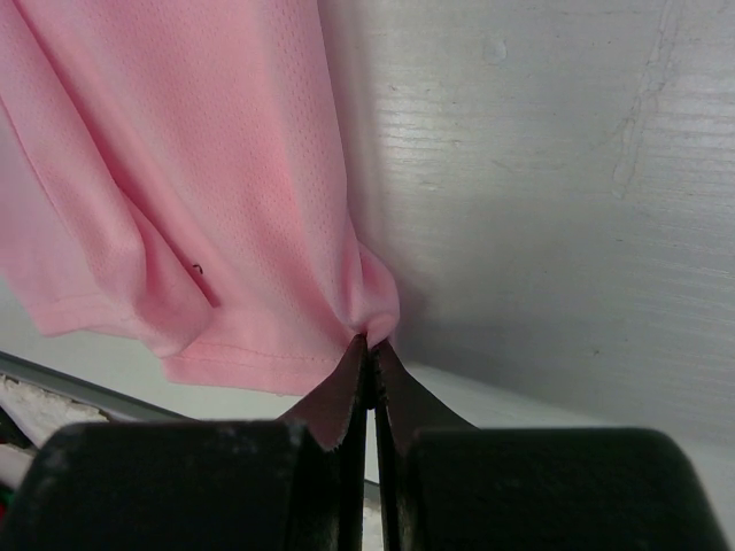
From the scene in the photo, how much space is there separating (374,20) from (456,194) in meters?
0.044

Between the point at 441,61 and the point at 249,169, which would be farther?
the point at 249,169

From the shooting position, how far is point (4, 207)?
0.632ft

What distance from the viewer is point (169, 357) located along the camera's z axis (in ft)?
0.618

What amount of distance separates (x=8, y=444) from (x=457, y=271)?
460 mm

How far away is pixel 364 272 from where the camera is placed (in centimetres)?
13.4

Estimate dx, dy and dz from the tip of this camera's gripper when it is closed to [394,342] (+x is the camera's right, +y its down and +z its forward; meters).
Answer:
(0.007, 0.002, 0.000)

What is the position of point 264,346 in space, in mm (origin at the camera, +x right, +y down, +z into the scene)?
(-42, 24, 168)

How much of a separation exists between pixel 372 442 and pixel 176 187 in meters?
0.103

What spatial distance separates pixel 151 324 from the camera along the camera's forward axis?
0.163 metres

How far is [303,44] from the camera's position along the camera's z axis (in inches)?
4.14

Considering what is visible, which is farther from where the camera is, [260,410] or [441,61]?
[260,410]

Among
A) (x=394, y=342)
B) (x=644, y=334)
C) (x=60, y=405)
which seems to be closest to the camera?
(x=644, y=334)

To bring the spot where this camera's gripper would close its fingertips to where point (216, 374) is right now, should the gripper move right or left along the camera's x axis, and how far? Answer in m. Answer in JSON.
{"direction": "left", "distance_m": 0.063}

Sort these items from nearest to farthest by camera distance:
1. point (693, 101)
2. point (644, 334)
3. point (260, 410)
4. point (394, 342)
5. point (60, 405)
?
point (693, 101) → point (644, 334) → point (394, 342) → point (260, 410) → point (60, 405)

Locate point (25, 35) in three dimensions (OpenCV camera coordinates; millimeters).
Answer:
(-106, -75, 136)

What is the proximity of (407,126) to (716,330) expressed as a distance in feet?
0.288

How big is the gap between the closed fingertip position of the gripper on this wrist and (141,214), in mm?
91

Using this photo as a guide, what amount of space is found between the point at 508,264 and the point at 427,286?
2.5cm

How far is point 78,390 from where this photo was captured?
27.6 centimetres

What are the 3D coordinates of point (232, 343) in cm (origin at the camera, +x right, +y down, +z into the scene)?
(-5.6, 2.4, 17.4)

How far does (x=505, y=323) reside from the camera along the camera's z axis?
0.420 ft

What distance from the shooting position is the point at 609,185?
98mm

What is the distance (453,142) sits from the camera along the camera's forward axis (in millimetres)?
107

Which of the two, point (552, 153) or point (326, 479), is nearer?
point (326, 479)

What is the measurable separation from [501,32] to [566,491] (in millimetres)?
90

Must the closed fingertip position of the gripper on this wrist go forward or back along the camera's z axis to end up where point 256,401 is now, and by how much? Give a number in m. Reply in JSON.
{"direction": "forward", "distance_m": 0.056}
